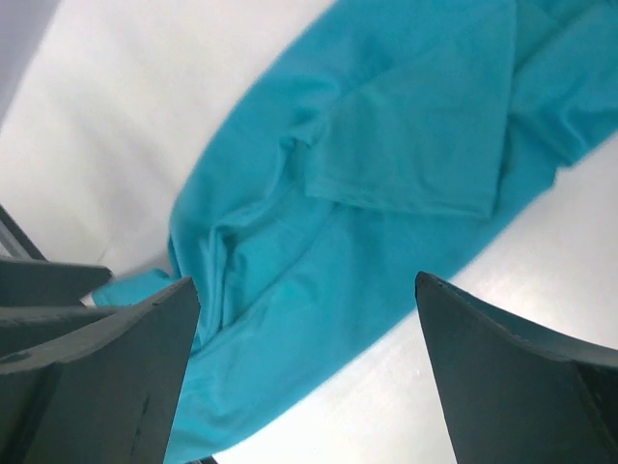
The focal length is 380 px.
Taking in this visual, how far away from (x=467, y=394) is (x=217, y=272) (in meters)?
0.277

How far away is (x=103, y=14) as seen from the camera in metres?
0.371

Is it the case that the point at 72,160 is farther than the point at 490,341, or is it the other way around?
the point at 72,160

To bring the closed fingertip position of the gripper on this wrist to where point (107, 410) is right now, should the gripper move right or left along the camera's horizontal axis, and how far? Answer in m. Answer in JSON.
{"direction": "left", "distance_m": 0.044}

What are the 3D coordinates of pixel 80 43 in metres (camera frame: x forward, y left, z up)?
(0.382, 0.234, 0.196)

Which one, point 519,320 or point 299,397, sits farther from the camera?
point 299,397

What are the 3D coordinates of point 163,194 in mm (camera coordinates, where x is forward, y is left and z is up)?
(373, 145, 40)

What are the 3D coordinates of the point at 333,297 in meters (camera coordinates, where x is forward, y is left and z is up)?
(0.326, -0.020, -0.053)

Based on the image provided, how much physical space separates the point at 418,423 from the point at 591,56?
0.997 ft

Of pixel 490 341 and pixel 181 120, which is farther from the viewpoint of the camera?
pixel 181 120

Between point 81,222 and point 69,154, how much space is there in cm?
7.4

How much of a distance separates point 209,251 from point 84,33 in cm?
25.9

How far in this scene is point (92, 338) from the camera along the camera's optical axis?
87 millimetres

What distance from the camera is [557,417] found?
0.065 m

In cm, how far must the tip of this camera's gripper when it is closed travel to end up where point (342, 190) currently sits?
17.2

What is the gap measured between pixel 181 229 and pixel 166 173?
0.189 feet

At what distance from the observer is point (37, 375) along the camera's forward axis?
0.204 ft

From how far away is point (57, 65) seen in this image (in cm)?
39.4

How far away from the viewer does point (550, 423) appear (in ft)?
0.220

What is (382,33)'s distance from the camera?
0.289 metres

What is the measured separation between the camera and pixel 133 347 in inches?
3.74

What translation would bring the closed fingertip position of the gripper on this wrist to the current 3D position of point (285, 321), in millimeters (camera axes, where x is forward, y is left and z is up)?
(195, 21, -60)

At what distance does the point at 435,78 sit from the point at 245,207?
188 millimetres

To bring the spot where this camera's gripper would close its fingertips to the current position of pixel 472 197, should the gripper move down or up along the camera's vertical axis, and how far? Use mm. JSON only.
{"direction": "up", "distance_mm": 46}

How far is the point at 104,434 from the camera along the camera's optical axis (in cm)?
8.2

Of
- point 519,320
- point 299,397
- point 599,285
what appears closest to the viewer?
point 519,320

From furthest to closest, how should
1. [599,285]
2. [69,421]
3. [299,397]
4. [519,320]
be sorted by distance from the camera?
[299,397], [599,285], [519,320], [69,421]
